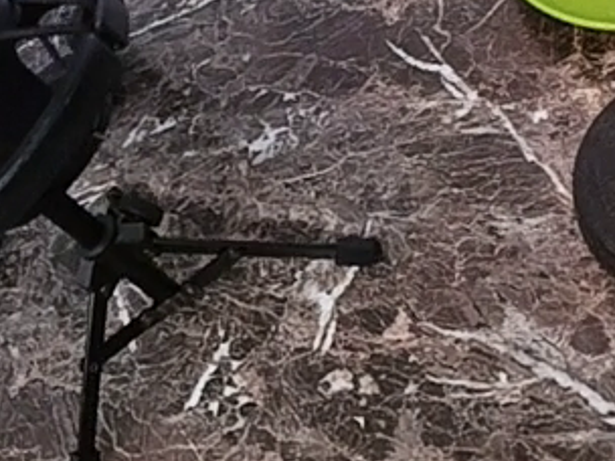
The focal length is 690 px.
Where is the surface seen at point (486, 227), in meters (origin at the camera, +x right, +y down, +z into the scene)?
(0.082, -0.001, 0.312)

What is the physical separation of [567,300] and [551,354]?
2.4cm

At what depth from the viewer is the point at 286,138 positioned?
40.0cm

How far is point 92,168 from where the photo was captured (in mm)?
470

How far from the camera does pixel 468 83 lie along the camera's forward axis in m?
0.36

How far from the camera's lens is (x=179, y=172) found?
1.394 ft

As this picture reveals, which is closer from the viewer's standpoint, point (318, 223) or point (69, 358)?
point (318, 223)

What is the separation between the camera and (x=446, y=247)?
0.32 meters

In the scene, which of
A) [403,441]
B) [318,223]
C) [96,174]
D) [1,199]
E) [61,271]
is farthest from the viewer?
[96,174]

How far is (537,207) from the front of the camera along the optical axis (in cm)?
30.5

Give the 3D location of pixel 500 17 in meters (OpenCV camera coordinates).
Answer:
(0.113, -0.118, 0.372)

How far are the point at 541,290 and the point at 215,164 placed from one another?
0.21m

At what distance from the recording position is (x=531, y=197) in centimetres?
31.0

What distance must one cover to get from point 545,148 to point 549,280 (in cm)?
6.8

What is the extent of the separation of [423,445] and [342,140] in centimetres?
17.6

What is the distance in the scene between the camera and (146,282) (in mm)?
337

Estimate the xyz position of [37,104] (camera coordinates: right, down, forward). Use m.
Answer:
(-0.077, -0.037, 0.187)

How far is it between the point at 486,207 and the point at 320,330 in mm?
96

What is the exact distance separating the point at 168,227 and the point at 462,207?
176mm

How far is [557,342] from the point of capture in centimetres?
27.0

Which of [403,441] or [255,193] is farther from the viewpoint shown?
[255,193]

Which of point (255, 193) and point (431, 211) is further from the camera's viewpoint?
point (255, 193)

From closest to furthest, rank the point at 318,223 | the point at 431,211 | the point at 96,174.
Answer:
the point at 431,211, the point at 318,223, the point at 96,174
